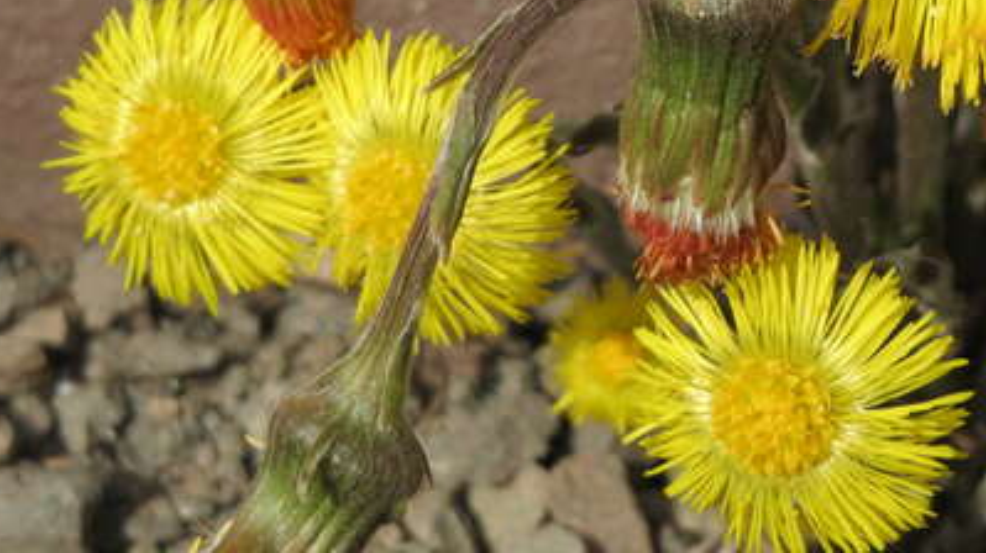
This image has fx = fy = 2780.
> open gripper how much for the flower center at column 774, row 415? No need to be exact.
1cm
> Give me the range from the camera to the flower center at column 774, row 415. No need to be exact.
24cm
